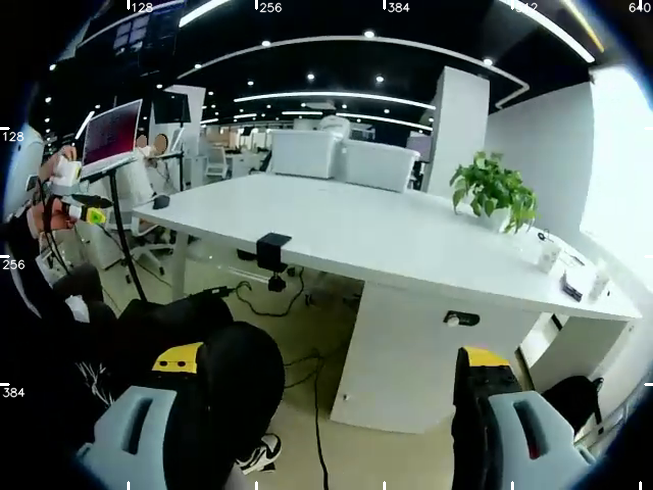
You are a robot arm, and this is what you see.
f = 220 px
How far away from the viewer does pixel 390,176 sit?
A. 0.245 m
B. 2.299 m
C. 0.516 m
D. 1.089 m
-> D.
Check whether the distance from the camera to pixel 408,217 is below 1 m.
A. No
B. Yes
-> B.
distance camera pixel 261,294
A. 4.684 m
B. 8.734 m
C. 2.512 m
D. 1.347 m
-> D.
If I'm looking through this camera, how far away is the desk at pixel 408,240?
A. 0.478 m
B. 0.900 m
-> A.
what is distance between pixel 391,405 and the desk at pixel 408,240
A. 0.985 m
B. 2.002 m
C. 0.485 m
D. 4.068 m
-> C.
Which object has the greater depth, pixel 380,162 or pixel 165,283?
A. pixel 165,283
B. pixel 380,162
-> A.
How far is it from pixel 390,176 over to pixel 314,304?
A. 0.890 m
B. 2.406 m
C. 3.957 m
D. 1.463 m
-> A.
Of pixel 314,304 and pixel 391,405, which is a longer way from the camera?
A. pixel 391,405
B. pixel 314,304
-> B.
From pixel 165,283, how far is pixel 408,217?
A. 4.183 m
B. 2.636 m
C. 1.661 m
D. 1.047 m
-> C.
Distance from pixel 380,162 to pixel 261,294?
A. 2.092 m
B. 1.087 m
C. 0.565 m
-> B.
